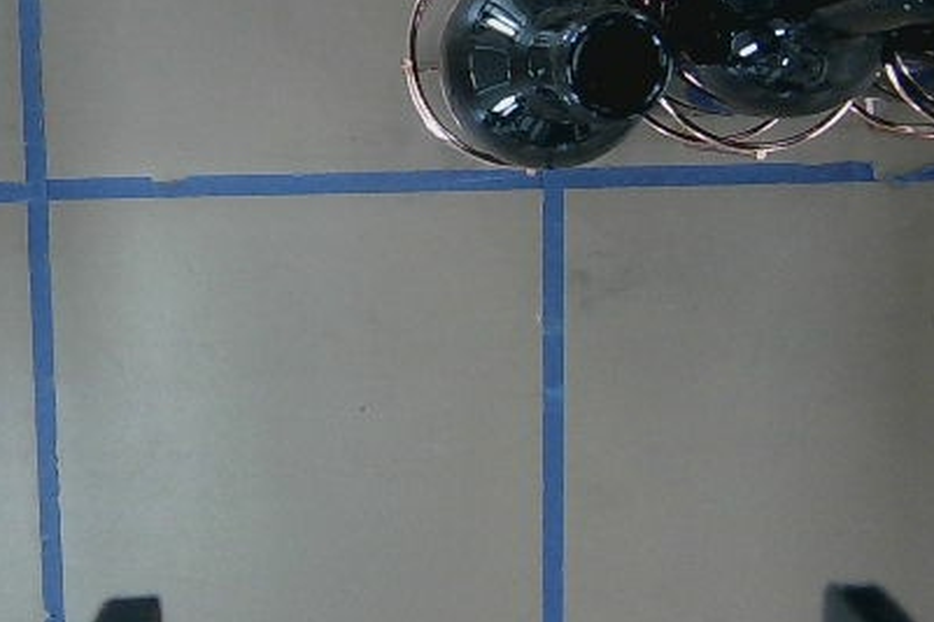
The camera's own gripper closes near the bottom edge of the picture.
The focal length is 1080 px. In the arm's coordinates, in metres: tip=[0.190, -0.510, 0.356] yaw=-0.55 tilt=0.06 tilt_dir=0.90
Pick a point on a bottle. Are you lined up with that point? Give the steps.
Bottle: at (583, 40)
Where the gripper would land: (428, 316)
Gap right in the image: about 0.032 m
Gap up in the image: about 0.097 m
Image right, in the arm's axes = (cos(yaw), sin(yaw)) = (cos(-0.55), sin(-0.55)) = (0.853, -0.523)
Image up, in the arm's axes = (-sin(yaw), cos(yaw)) = (0.523, 0.853)
Move = gap right * image right + gap up * image up = 0.032 * (0.853, -0.523) + 0.097 * (0.523, 0.853) = (0.078, 0.066) m
Goal = tip + move = (0.190, -0.510) + (0.078, 0.066) = (0.268, -0.444) m
Distance to move = sqrt(0.078^2 + 0.066^2) = 0.102 m
Lined up (within 0.02 m)? 0.102 >= 0.02, so no
